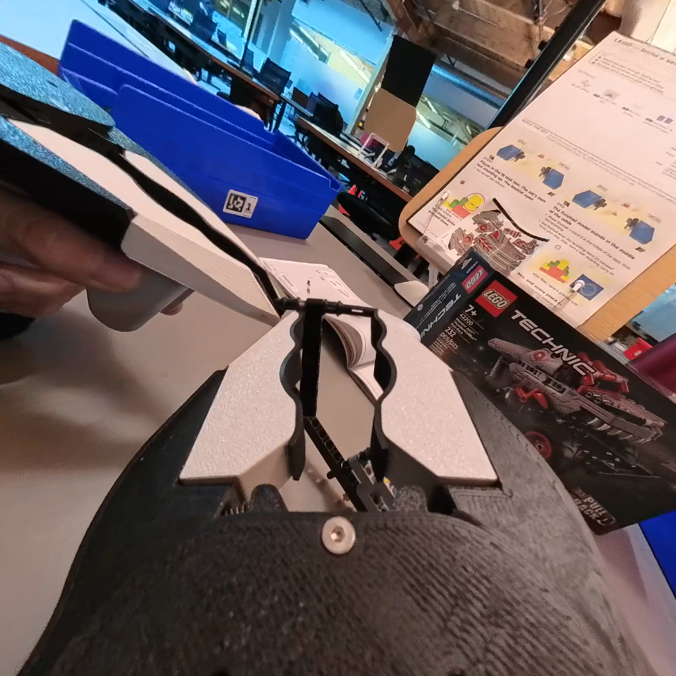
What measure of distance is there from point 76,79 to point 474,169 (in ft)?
1.727

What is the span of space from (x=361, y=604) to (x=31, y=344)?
210 millimetres

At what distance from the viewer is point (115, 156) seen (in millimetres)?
128

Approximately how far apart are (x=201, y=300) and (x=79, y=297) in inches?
3.13

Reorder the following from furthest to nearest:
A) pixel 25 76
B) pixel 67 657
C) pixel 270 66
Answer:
pixel 270 66 > pixel 25 76 > pixel 67 657

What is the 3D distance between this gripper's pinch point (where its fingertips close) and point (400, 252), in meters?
0.835

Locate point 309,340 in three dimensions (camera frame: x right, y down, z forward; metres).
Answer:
(-0.014, 0.001, 0.139)

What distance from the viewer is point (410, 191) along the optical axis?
1747 mm

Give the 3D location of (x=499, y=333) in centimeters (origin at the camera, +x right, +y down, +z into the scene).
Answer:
(17.8, -0.5, 31.2)

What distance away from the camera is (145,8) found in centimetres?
271.3

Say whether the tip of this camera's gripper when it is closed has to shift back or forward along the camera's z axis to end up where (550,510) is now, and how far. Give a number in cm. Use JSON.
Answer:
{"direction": "back", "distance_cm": 9.6}

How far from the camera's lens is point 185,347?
0.205m

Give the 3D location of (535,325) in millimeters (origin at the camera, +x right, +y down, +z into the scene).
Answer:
(204, -13, 292)

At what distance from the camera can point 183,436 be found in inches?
2.80

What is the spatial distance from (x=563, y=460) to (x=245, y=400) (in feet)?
1.186

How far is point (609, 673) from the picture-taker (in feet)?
0.121

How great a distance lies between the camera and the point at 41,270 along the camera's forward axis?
0.122 metres

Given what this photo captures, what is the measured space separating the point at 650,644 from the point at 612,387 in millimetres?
202

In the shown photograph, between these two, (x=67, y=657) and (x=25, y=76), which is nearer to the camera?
(x=67, y=657)

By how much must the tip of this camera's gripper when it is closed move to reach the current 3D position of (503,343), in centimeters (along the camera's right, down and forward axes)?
(18.2, 2.0, 16.0)

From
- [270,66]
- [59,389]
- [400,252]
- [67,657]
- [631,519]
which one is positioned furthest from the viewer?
[270,66]

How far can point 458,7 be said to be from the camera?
482.2cm

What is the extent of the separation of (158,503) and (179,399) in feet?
0.437

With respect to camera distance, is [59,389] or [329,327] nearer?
[59,389]

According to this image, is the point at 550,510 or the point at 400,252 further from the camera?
the point at 400,252

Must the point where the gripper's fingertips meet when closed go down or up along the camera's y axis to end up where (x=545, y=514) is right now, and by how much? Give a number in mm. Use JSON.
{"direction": "down", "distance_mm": 50}

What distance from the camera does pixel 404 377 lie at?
0.294 ft
